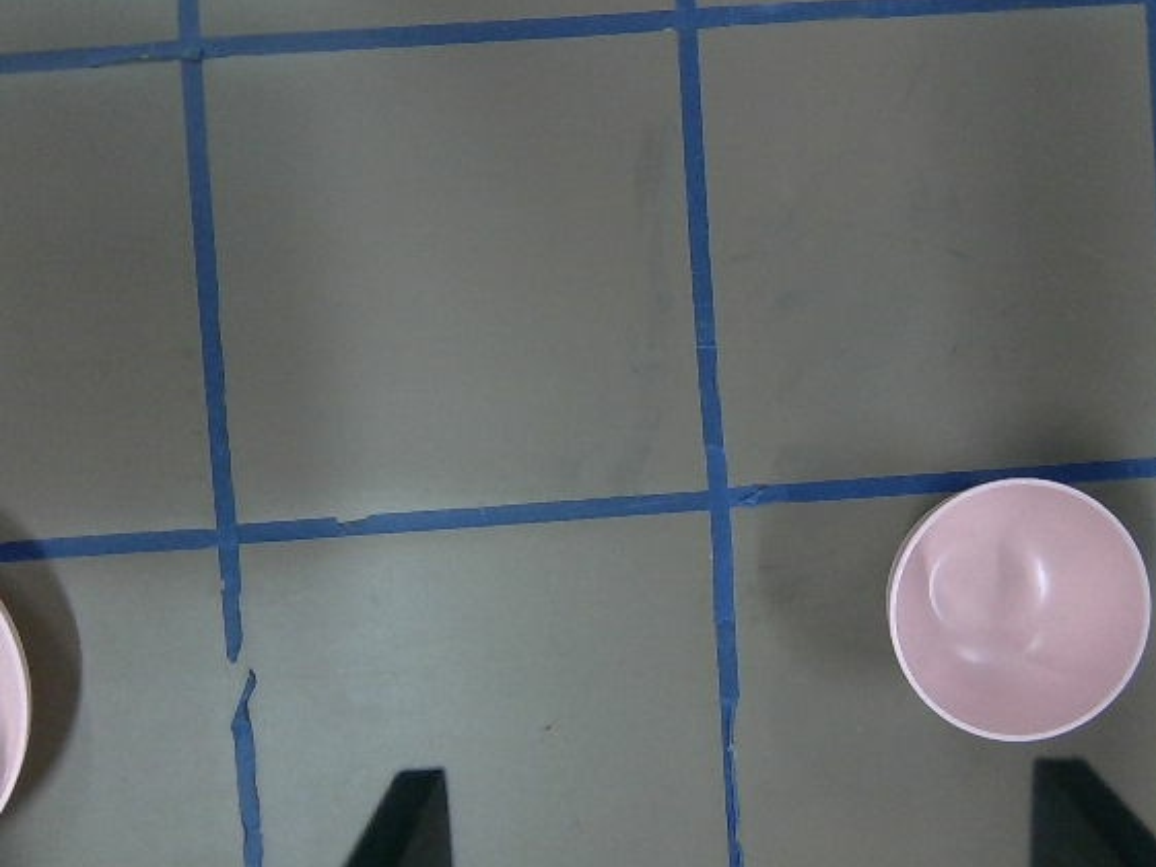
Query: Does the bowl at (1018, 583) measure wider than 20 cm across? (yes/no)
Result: No
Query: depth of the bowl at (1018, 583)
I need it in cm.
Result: Approximately 47.6 cm
